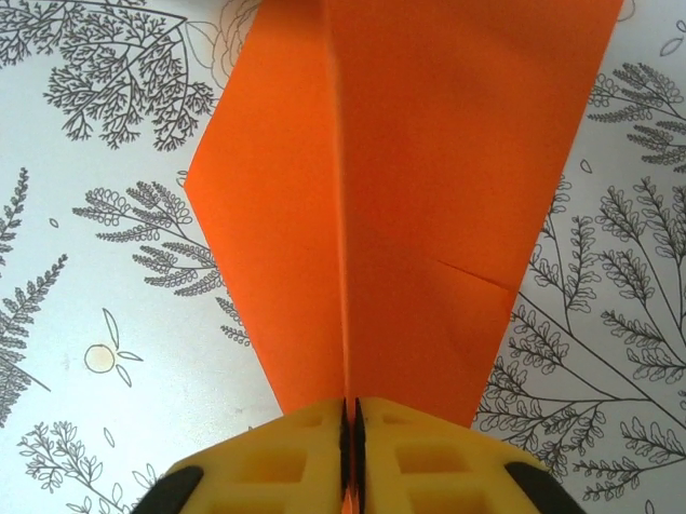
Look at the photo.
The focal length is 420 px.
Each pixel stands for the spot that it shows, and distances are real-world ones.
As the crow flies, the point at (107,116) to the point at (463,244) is 11cm.
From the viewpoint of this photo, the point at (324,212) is 12cm away.
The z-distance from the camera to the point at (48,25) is 12cm.
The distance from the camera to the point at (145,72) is 12cm.
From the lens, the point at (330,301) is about 12cm away.
